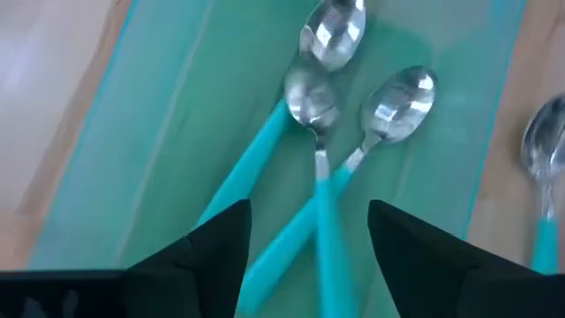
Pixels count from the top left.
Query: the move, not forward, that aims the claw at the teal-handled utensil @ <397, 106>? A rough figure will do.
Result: 6 centimetres right / 3 centimetres up
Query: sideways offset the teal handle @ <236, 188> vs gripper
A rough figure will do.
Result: 4 centimetres left
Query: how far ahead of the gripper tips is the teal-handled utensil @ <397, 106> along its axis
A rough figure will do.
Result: ~9 centimetres
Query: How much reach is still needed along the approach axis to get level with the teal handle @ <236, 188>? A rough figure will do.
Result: ~7 centimetres
